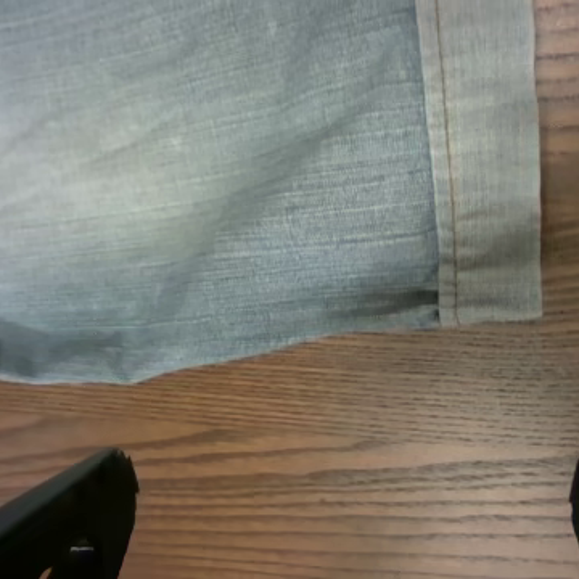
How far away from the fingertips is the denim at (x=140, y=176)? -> 17.5 centimeters
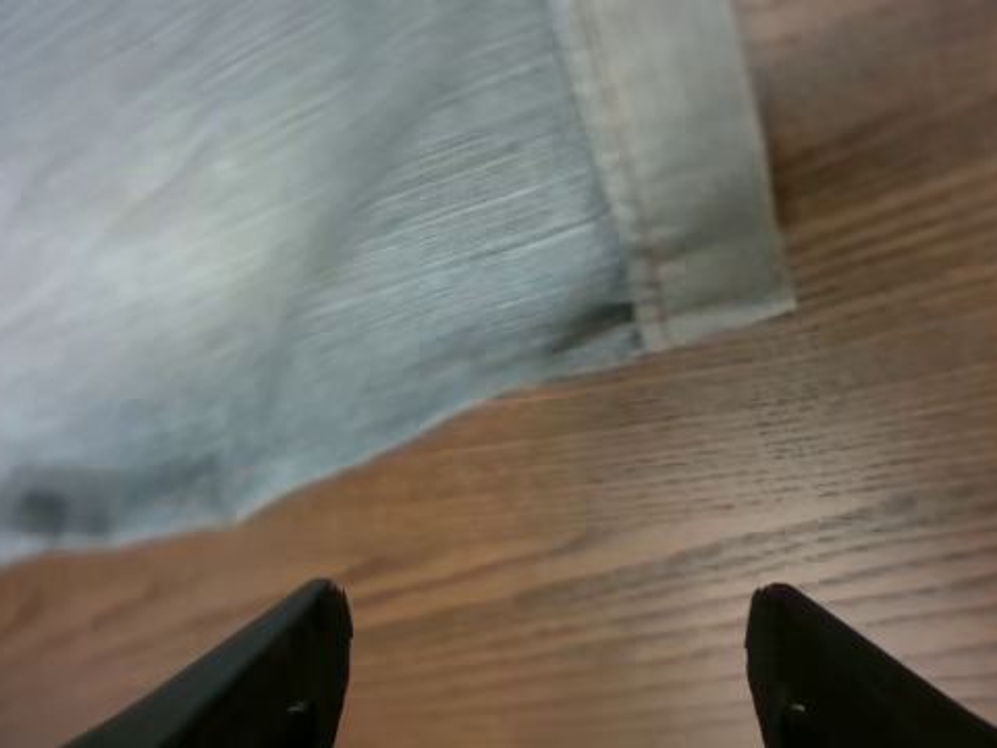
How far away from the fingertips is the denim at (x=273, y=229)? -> 14.4 centimeters
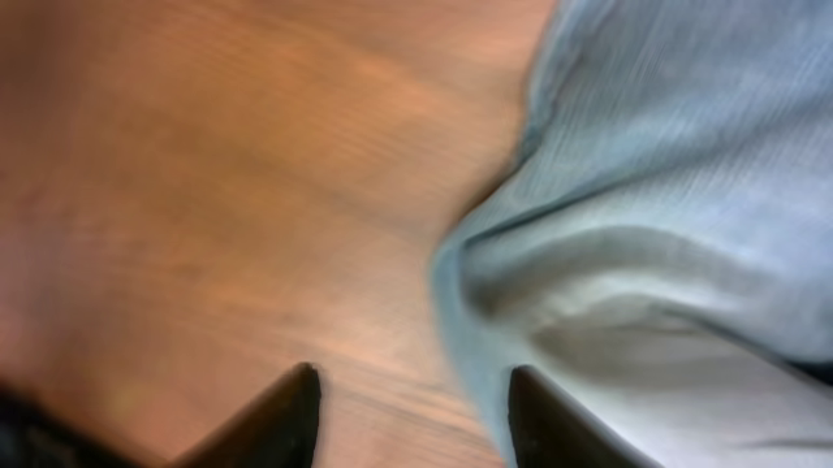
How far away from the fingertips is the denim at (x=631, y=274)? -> 16.0 centimeters
